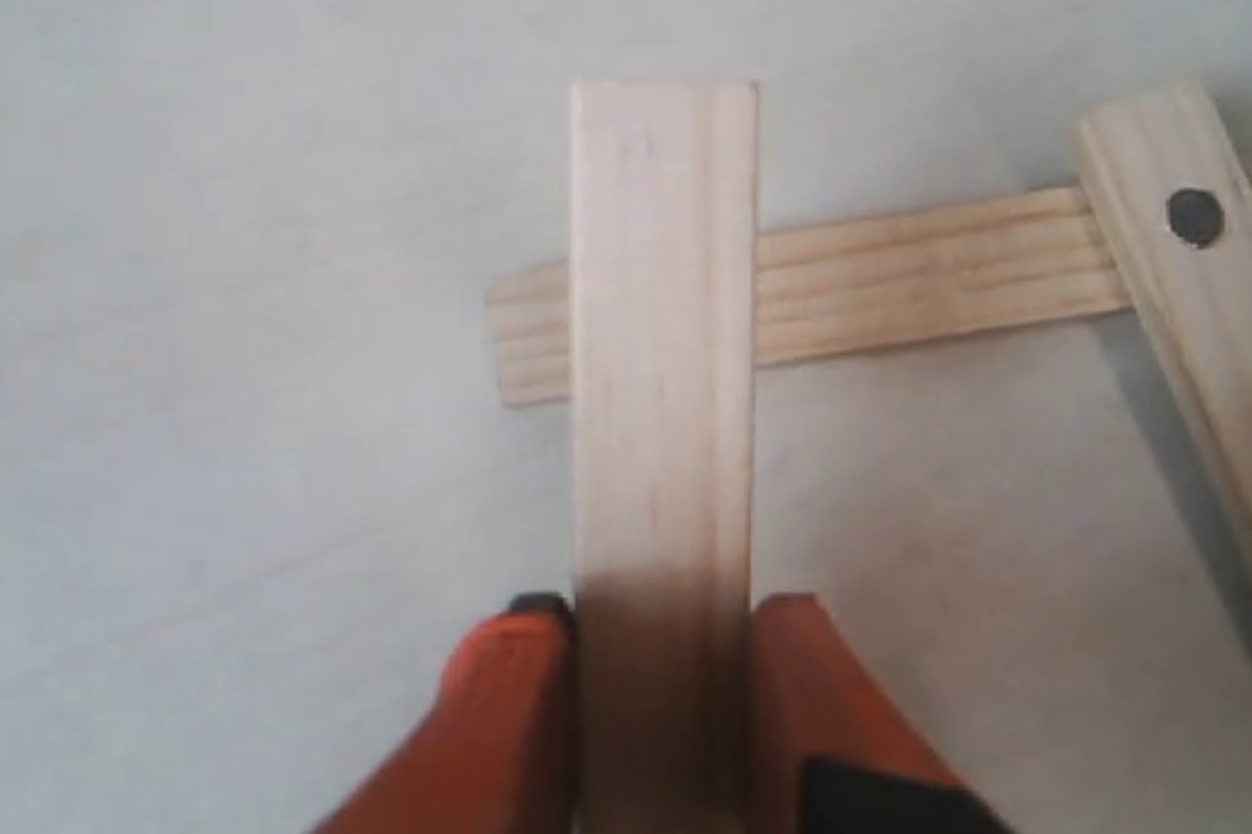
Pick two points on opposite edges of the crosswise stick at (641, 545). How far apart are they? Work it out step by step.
Actual size ≈ 1.5 cm
Edges: (576, 545), (747, 545)
Size in pixels = 747 - 576 = 171 px
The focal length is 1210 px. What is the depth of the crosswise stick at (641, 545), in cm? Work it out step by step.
Distance = focal length * actual size / size in pixels = 1210 * 1.5 / 171 = 10.6 cm
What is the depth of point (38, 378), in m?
0.16
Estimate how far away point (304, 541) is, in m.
0.16
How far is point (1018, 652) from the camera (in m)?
0.16
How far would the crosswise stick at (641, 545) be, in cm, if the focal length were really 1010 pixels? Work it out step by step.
Distance = focal length * actual size / size in pixels = 1010 * 1.5 / 171 = 8.9 cm
